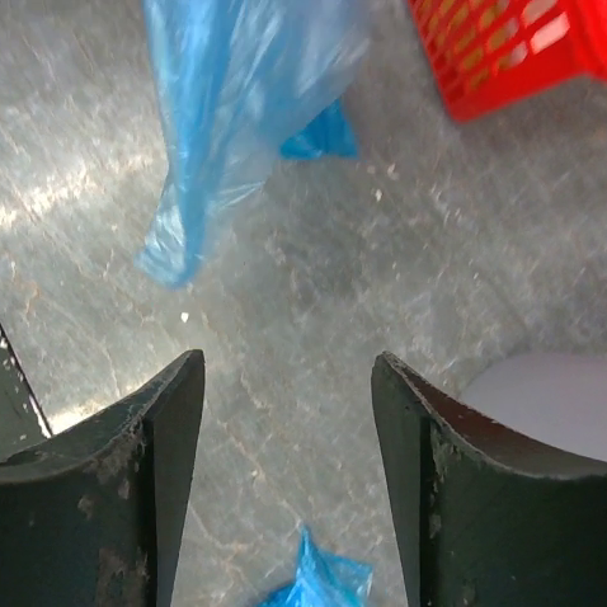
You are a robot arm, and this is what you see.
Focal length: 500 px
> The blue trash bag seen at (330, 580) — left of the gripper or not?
no
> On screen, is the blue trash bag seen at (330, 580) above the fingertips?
No.
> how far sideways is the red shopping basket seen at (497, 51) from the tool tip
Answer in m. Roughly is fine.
With respect to the gripper tips, the lateral displacement of the red shopping basket seen at (497, 51) is 0.14 meters right.
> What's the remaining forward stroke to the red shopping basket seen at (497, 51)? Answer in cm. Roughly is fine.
The axial distance from the jaws to the red shopping basket seen at (497, 51) is 24 centimeters.
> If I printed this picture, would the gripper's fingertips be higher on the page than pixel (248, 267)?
No.
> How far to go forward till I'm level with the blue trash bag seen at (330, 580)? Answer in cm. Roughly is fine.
Measured along the approach axis, the fingertips are short of the blue trash bag seen at (330, 580) by 1 centimeter.
